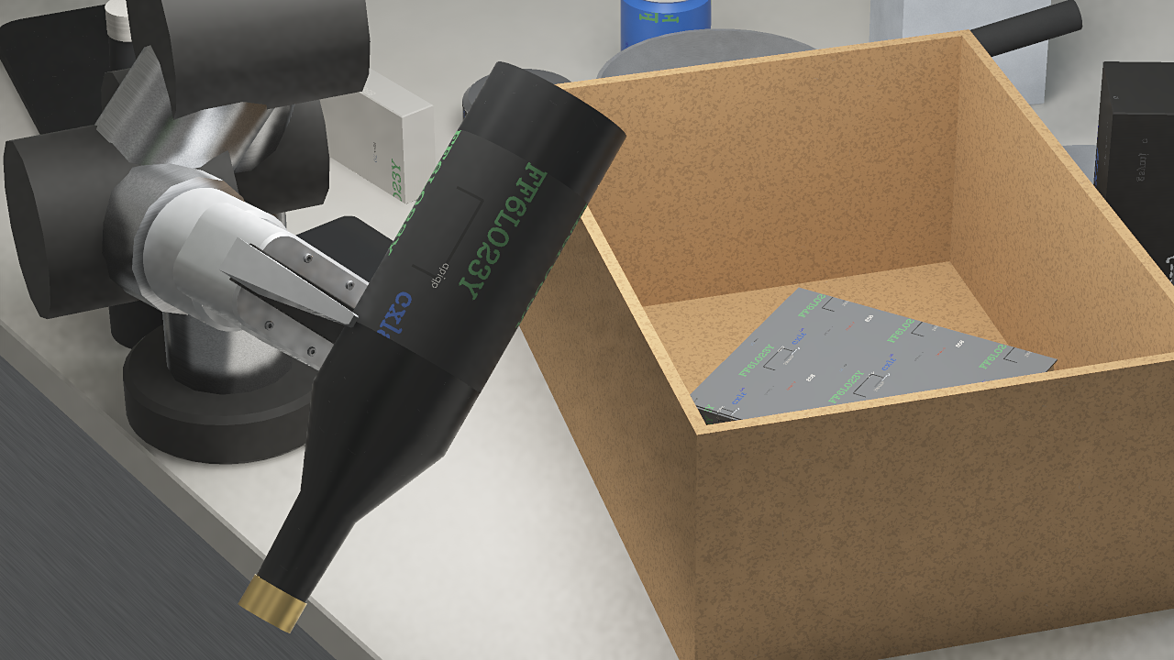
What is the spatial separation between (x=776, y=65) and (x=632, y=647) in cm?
42.8

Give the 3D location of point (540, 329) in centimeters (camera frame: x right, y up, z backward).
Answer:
(-2.9, 0.0, -217.3)

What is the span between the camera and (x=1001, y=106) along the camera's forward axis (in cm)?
215.6

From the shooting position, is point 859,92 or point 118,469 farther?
point 118,469

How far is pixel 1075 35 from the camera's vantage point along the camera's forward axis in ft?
8.457

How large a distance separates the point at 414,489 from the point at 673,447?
0.256m

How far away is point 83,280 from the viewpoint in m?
1.894

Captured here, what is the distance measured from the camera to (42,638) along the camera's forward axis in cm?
323.6

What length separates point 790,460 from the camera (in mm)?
1847

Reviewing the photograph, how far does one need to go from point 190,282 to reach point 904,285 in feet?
2.038

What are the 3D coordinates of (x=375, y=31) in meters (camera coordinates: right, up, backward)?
(-0.158, 0.223, -2.592)

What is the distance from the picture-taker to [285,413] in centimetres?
209.6

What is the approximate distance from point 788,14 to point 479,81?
0.286 metres

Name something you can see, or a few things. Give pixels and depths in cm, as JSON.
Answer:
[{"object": "bottle", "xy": [437, 316], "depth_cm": 171.0}]

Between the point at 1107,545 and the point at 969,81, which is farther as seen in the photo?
the point at 969,81

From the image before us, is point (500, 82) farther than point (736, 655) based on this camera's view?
No

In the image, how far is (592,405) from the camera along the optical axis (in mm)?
2058

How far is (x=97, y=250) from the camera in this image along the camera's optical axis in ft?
6.191
